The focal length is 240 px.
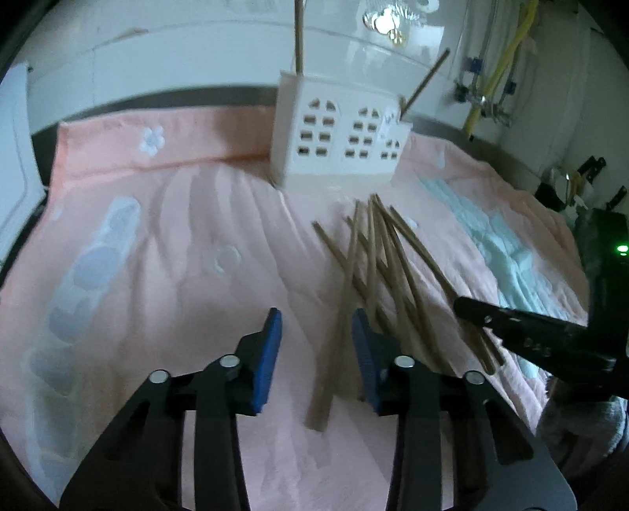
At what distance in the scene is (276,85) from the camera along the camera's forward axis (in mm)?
311

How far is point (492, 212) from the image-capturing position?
1.329ft

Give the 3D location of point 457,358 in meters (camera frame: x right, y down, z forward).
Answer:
(0.117, 0.086, 0.162)

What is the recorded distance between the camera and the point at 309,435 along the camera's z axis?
0.365 feet

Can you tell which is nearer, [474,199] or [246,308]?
[246,308]

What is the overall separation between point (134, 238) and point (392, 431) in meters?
0.270

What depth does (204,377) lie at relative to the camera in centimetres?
6.7

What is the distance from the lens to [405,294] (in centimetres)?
20.4

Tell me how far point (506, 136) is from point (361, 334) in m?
0.802

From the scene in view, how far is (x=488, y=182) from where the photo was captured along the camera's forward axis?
19.23 inches

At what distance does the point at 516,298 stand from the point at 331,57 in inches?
17.53

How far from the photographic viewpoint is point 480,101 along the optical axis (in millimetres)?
346

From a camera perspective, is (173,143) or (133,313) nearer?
(133,313)

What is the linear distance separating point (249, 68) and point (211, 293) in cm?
33.0

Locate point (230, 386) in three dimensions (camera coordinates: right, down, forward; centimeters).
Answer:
(-2.8, 4.3, 6.7)

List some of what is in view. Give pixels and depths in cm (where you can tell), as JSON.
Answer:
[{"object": "pink towel", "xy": [165, 252], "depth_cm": 18.6}, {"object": "yellow pipe", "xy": [507, 57]}]

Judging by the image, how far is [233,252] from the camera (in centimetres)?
20.1
